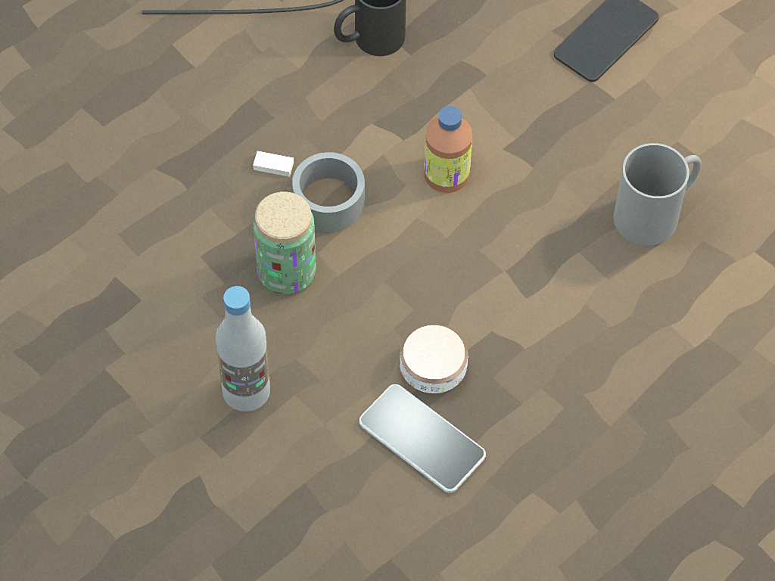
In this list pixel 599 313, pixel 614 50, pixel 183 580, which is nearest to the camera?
pixel 183 580

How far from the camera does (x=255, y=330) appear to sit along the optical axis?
2459 millimetres

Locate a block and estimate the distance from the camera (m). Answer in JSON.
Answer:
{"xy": [273, 163], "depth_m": 2.764}

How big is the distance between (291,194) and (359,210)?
15.7 centimetres

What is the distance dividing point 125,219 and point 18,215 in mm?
141

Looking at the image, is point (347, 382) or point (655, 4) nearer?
point (347, 382)

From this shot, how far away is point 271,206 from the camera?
101.64 inches

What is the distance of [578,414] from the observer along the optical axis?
2.59 metres

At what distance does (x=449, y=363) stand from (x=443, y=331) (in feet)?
0.15

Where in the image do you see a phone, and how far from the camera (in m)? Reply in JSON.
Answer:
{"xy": [605, 37], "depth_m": 2.880}

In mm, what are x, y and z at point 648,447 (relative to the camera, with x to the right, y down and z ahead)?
(323, 194, 2569)

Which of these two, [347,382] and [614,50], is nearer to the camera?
[347,382]

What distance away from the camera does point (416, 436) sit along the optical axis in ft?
8.41

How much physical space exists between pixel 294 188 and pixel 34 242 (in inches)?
13.68

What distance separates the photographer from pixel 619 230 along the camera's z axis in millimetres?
2724

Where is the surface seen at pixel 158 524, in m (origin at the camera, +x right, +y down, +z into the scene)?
(-0.277, 0.283, 2.510)

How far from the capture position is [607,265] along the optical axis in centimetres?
270.2

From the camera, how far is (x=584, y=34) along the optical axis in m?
2.88

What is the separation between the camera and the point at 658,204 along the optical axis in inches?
103.66
